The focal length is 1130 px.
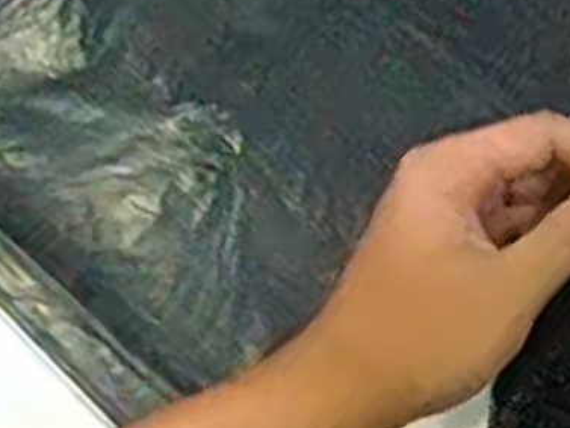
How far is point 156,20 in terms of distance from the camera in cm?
61.2

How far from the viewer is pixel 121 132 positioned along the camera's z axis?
0.585m

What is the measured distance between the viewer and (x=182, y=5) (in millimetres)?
616

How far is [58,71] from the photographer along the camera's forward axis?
24.00 inches

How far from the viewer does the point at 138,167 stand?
1.879 feet

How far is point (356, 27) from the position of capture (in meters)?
0.595

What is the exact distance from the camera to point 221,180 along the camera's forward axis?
0.568 m

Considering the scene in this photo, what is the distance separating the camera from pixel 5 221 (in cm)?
56.0

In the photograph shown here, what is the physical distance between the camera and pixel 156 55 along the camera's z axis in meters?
0.603

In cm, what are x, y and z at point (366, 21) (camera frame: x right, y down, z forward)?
(4.4, -10.3, 59.9)

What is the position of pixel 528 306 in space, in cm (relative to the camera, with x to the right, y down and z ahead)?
(8.2, 3.1, 37.4)
